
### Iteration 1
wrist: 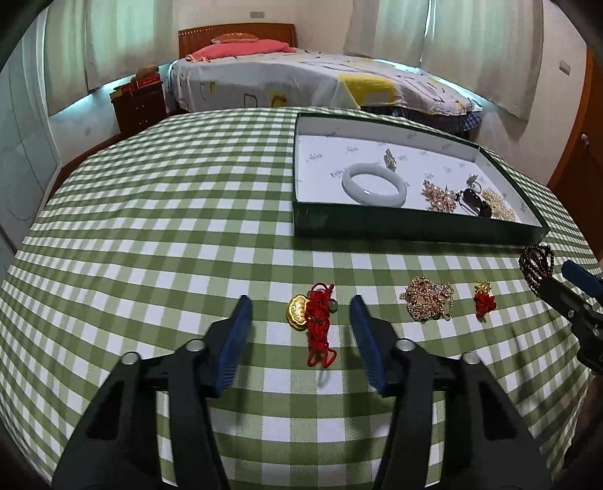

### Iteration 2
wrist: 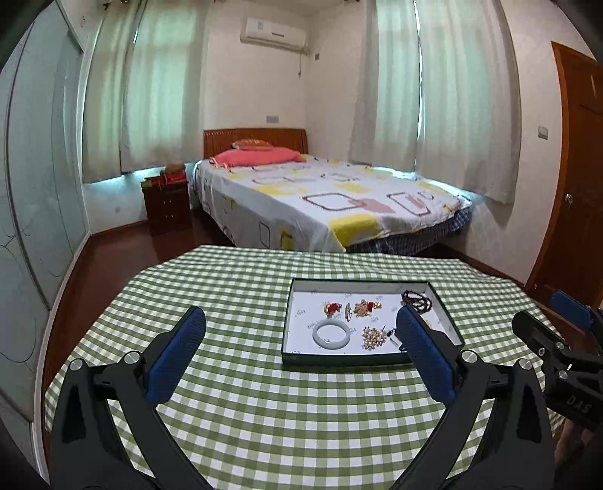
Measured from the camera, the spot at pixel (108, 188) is sixty-seven inches away.
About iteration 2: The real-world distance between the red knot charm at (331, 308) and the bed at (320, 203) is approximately twenty-one inches.
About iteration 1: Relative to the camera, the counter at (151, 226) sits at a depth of seven inches.
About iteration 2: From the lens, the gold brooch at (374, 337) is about fifteen inches away.
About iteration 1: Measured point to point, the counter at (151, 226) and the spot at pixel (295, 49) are one hundred three inches apart.
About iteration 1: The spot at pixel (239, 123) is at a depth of thirteen inches.
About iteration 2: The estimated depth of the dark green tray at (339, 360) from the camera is thirteen inches.
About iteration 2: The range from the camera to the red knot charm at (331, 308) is eighteen inches.
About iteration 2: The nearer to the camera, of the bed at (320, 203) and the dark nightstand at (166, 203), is the bed.
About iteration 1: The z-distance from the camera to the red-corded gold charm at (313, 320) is five inches.
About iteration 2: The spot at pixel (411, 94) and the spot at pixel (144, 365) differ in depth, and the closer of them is the spot at pixel (144, 365).
